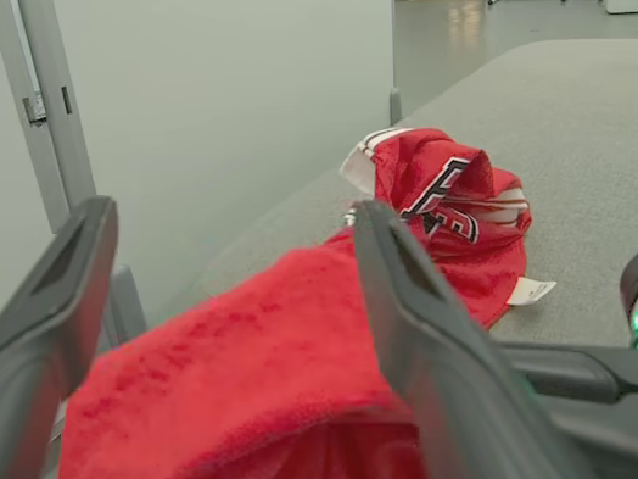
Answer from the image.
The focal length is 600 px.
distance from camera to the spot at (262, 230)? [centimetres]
61.1 centimetres
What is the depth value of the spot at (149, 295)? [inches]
33.3 inches
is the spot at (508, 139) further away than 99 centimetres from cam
no
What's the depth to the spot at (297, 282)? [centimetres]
16.0 centimetres
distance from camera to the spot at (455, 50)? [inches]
109.5 inches
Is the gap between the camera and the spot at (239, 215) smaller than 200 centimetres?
yes
